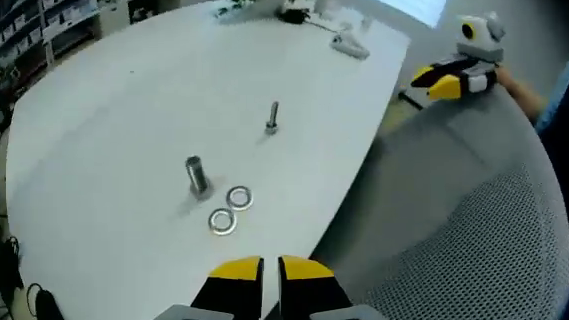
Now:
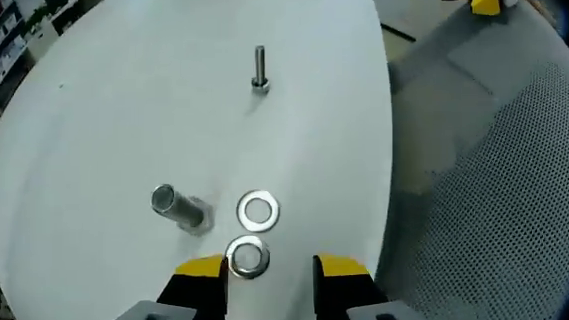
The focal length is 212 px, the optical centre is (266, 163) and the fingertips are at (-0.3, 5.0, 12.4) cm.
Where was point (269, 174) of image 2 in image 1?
[256, 181]
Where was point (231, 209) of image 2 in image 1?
[224, 192]
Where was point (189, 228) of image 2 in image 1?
[197, 191]
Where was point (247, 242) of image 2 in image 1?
[225, 213]
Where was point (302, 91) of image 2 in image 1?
[298, 139]
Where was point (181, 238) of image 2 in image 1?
[188, 197]
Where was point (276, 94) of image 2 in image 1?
[280, 136]
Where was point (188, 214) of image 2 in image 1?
[200, 181]
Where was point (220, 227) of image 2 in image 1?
[213, 199]
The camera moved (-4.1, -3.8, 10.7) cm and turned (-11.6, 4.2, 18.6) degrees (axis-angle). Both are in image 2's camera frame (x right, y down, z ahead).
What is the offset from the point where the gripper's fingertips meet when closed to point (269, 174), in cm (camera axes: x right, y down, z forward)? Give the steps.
Match in image 1: (256, 181)
Lens distortion: small
Without the rotation = (256, 181) rotated by (11.6, -4.2, -18.6) degrees = (240, 143)
Disparity in y = 143 − 174 = -31 px
Pixels from centre = 143 − 163 = -20 px
Depth = (focal length × move down − pixels from centre × move ahead) ÷ disparity = (212 × (-3.8) − (-20) × 10.7) ÷ (-31) = (-805.6 − (-214)) ÷ (-31) = -591.6 ÷ (-31) = 19.1 cm
Right of the camera = (x − centre x) × depth ÷ focal length = (269 − 266) × 19.1 ÷ 212 = 0.3 cm
Down from the camera = (y − centre y) × depth ÷ focal length = (174 − 163) × 19.1 ÷ 212 = 1.0 cm
From the fingertips = (right, down, depth) − fingertips = (0.3, 1.0, 19.1) − (-0.3, 5.0, 12.4) = (0.6, -4.0, 6.7) cm
Between the fingers? no
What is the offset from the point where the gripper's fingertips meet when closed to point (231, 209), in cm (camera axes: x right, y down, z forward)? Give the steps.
Match in image 1: (224, 192)
Lens distortion: small
Without the rotation = (224, 192) rotated by (11.6, -4.2, -18.6) degrees = (213, 164)
Disparity in y = 164 − 209 = -45 px
Pixels from centre = 164 − 163 = 1 px
Depth = (focal length × move down − pixels from centre × move ahead) ÷ disparity = (212 × (-3.8) − 1 × 10.7) ÷ (-45) = (-805.6 − 10.7) ÷ (-45) = -816.3 ÷ (-45) = 18.1 cm
Right of the camera ≈ -3.1 cm
Down from the camera ≈ 4.1 cm
From the fingertips = (right, down, depth) − fingertips = (-3.1, 4.1, 18.1) − (-0.3, 5.0, 12.4) = (-2.8, -0.9, 5.7) cm
Between the fingers? no
